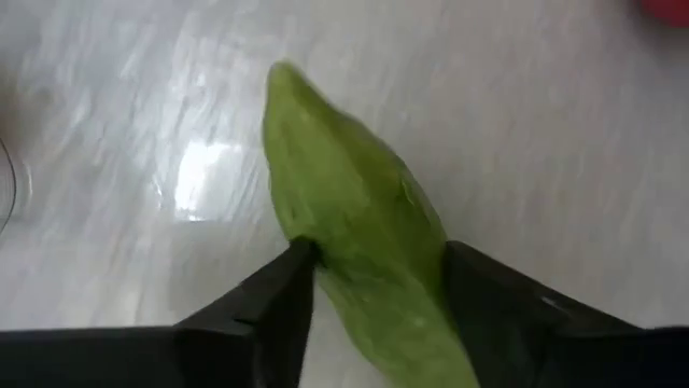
lens-to-green cucumber at x=361, y=232 distance - 10.1 cm.
pixel x=457, y=302 depth from viewpoint - 9.4 cm.
range to pixel x=530, y=291 - 7.1 cm.
depth separation pixel x=515, y=329 to pixel x=266, y=70 - 7.7 cm.
straight-line distance pixel x=457, y=302 to the green cucumber at x=361, y=232 - 3.2 cm.
dist pixel x=515, y=329 to pixel x=565, y=250 - 12.6 cm.
pixel x=104, y=157 depth from viewpoint - 13.4 cm.
pixel x=245, y=213 camera range - 14.3 cm.
